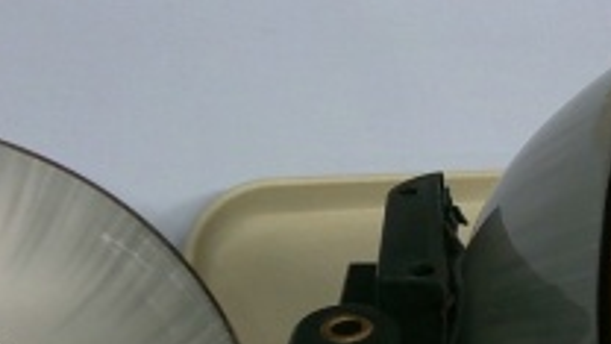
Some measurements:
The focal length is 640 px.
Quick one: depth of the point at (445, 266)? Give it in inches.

3.3 in

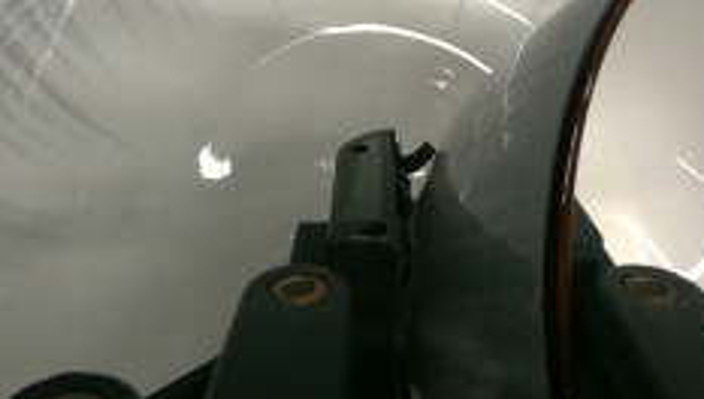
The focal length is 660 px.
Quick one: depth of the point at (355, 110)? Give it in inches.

5.7 in

